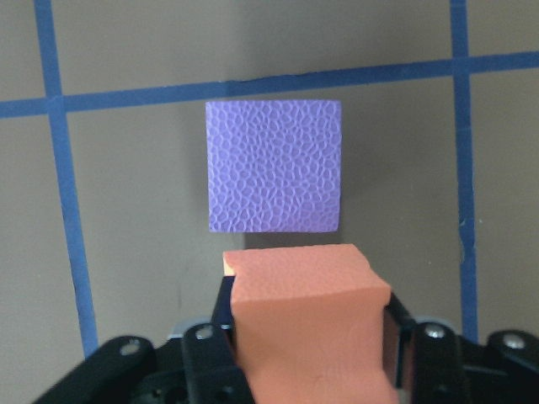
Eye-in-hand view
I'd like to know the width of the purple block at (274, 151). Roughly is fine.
53 millimetres.
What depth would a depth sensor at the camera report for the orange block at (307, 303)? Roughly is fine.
121 millimetres.
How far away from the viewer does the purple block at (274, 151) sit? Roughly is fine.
158 millimetres.
